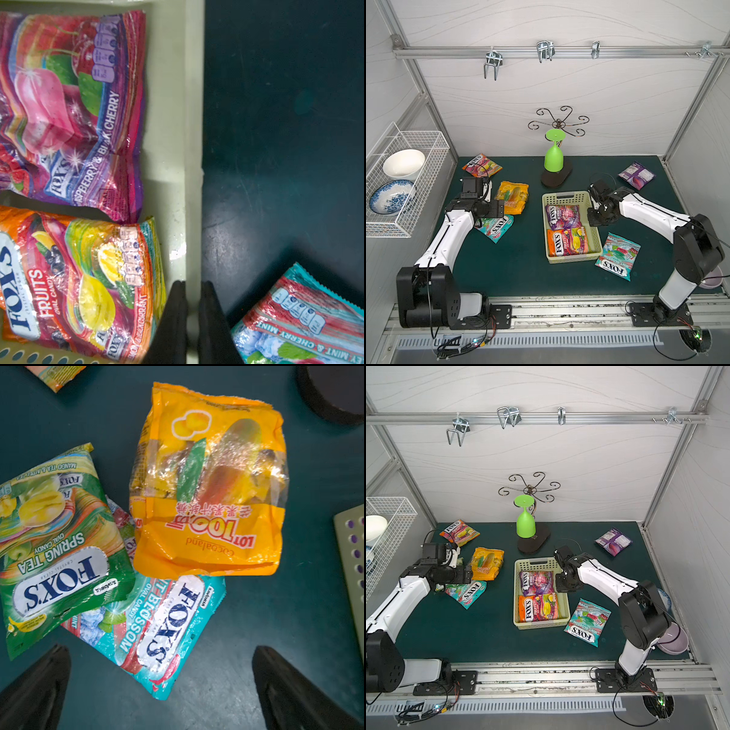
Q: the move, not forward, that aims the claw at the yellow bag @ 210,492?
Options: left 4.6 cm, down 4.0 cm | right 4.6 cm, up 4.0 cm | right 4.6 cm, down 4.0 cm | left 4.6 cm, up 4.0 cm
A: right 4.6 cm, up 4.0 cm
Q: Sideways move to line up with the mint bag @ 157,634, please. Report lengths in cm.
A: Left 0.4 cm.
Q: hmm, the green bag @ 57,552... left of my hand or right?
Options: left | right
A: left
